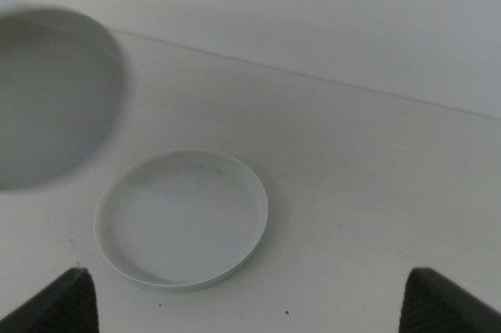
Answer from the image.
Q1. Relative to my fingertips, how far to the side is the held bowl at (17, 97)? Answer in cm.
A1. 18.3 cm left, approximately.

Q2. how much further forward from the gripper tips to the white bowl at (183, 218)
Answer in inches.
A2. 15.8 in forward.

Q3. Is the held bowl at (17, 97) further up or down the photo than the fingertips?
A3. In the photo, the held bowl at (17, 97) appears further up.

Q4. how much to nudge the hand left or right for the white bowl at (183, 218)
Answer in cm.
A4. About 5.1 cm left.

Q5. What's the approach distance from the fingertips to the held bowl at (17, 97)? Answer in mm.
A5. It's 326 mm.

